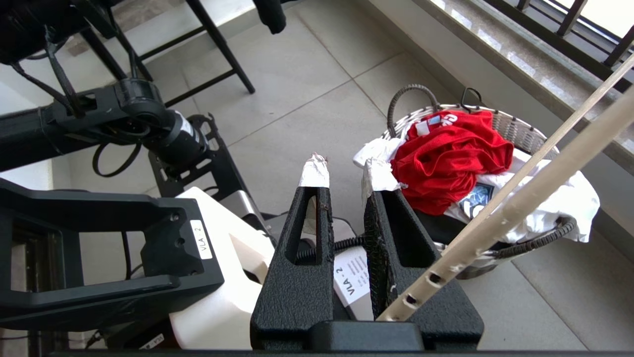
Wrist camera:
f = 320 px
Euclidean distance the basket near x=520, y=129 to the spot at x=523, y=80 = 8.3 in
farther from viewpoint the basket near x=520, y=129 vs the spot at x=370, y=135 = The spot at x=370, y=135
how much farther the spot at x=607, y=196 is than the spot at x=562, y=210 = 8.6 in
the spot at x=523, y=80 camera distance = 31.7 in
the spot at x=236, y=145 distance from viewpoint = 49.6 in
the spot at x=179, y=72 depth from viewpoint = 59.7 in
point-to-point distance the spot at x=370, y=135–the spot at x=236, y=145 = 20.3 in
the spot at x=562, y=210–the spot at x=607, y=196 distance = 13.7 in
